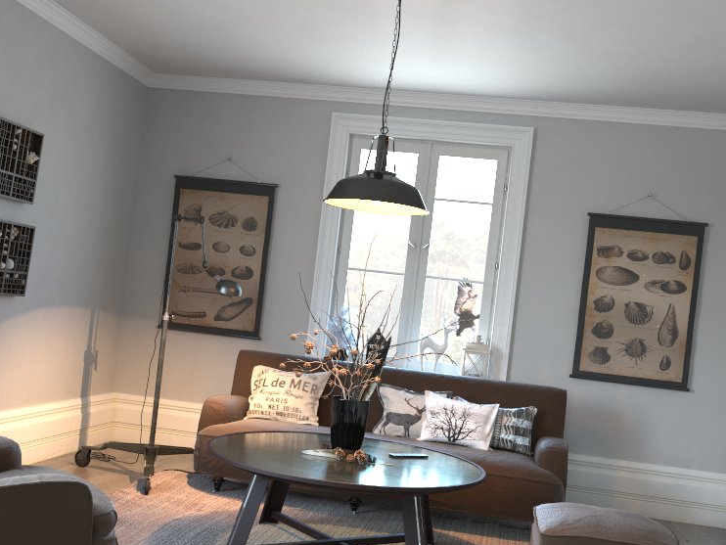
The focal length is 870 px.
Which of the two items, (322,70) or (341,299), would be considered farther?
(341,299)

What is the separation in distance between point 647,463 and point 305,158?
320 cm

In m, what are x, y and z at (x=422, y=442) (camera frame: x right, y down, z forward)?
(0.35, 1.00, 5.04)

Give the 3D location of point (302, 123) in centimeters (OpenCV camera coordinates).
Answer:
(-44, -108, 636)

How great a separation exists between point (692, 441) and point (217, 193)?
3749 mm

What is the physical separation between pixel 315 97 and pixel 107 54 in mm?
1452

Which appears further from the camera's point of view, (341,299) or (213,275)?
(341,299)

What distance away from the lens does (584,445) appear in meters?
5.88

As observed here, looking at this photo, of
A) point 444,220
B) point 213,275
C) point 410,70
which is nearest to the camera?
point 213,275

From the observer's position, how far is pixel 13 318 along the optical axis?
5.09m

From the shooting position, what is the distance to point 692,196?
5.87 metres

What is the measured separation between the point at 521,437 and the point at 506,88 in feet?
7.54

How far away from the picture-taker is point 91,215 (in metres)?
5.90

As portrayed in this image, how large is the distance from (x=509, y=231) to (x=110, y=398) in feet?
10.3

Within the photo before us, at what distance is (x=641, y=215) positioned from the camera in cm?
591

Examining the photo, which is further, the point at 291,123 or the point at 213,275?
the point at 291,123

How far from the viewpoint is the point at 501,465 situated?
4725 millimetres

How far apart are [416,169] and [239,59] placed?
4.72 feet

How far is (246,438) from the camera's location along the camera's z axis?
4.22 metres

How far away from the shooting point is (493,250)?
6.11 m

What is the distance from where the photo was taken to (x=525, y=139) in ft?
19.9

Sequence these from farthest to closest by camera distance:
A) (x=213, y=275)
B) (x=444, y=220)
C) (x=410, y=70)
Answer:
(x=444, y=220), (x=410, y=70), (x=213, y=275)

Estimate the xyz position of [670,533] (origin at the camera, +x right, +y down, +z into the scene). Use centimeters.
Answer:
(126, 107, 351)
